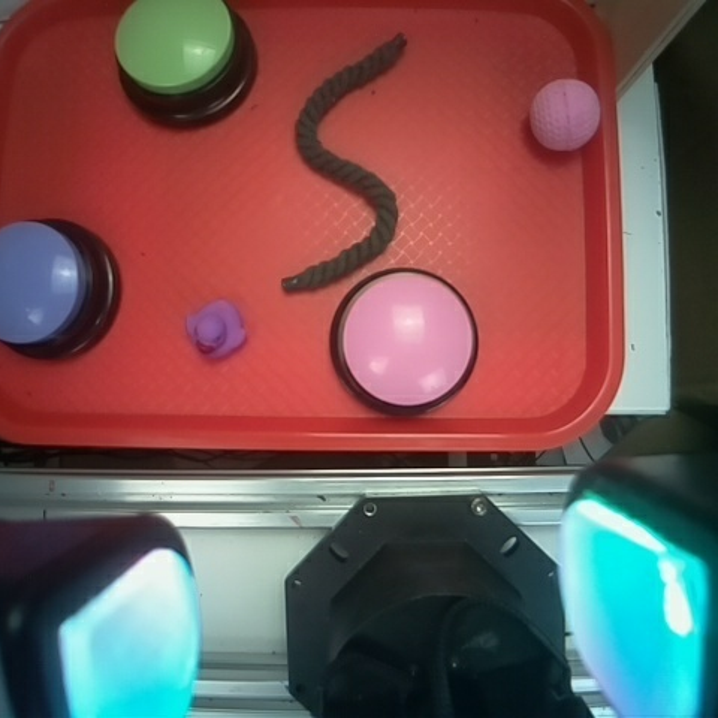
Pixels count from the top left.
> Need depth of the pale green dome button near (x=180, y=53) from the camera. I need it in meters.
Approximately 0.267 meters.
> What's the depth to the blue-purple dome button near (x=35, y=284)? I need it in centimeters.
That's 26.6 centimeters.
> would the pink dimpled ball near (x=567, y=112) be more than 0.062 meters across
No.
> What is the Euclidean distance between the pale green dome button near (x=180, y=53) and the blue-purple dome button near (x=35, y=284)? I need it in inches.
Best guess: 6.1 inches.
